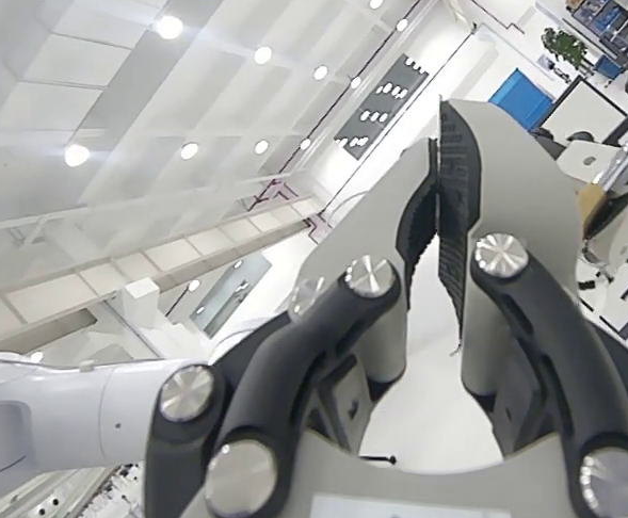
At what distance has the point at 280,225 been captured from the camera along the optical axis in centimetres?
680.8

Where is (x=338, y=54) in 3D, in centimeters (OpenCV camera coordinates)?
(27.7, -233.4, 561.5)

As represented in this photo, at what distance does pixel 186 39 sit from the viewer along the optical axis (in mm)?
3998

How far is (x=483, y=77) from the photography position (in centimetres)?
569.3

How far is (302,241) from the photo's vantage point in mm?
6877

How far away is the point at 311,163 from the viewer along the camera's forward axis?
6715 mm

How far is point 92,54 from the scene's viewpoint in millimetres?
3520

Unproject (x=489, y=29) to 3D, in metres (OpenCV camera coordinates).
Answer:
(2.132, -2.752, 5.564)

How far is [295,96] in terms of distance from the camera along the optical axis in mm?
5719

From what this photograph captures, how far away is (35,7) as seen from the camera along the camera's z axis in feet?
10.010

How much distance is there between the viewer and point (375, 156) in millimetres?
6313

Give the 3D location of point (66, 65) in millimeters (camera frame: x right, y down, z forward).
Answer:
(-1645, -1274, 3461)
